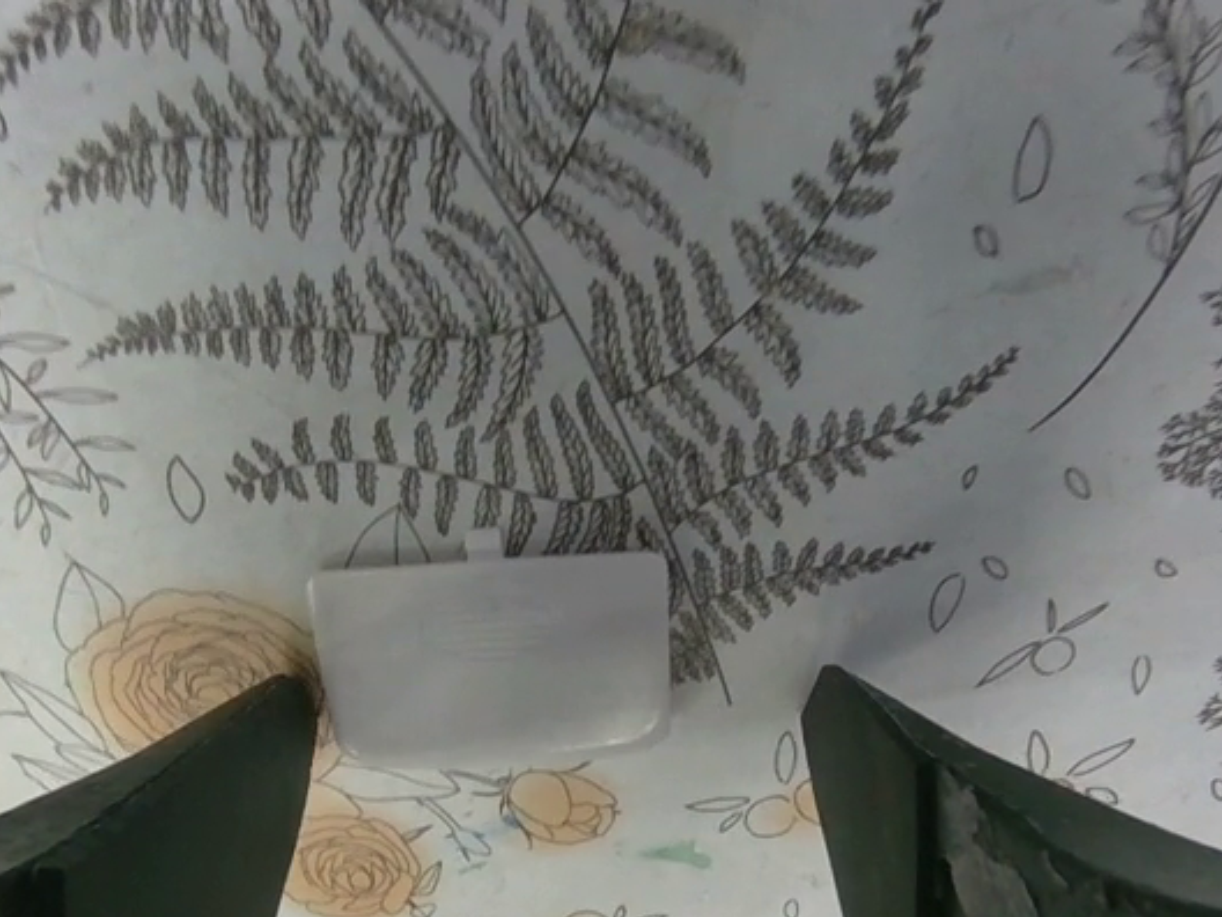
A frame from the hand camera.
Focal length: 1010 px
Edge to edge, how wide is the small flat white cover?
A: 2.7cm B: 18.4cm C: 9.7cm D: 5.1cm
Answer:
D
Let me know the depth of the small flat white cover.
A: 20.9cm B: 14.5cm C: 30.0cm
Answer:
B
